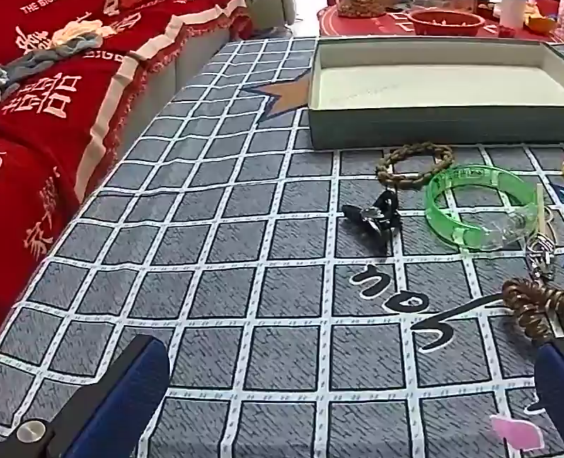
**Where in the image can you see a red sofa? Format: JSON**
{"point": [3, 168]}

